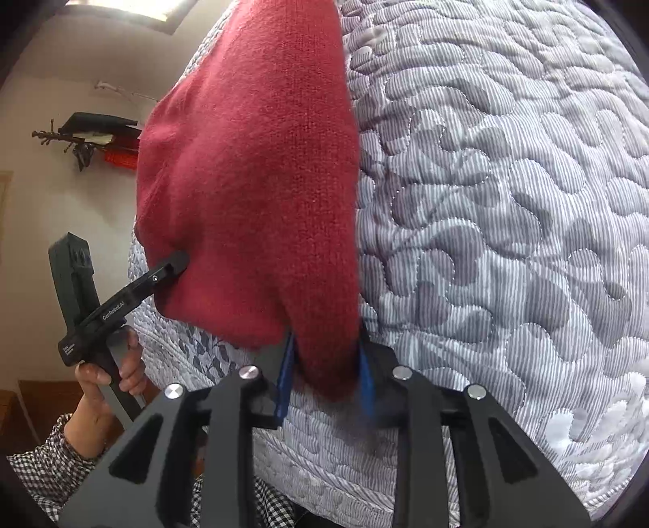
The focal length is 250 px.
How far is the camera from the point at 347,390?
0.112 m

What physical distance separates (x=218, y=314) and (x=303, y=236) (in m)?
0.080

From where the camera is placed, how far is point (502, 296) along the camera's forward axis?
0.073 metres

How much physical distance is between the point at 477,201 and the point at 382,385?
7.3 cm

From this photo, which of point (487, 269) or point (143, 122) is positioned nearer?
point (487, 269)

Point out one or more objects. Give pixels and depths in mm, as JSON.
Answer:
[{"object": "bed", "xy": [507, 223], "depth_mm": 71}]

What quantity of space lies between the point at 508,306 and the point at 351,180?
79 millimetres

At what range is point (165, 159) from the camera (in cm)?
17.6

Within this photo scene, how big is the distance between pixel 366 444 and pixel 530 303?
0.105 metres

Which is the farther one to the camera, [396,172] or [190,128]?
[190,128]

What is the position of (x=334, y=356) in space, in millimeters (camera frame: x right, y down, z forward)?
(4, 37, 104)

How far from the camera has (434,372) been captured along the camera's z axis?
3.57 inches

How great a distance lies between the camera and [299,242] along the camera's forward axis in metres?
0.099

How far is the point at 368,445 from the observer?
4.30 inches

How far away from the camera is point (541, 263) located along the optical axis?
0.064 meters

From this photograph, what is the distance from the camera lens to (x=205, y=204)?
0.124 meters

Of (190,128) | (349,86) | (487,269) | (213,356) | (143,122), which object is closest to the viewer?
(487,269)

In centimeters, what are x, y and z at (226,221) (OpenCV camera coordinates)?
(-4.9, -2.5, 11.6)
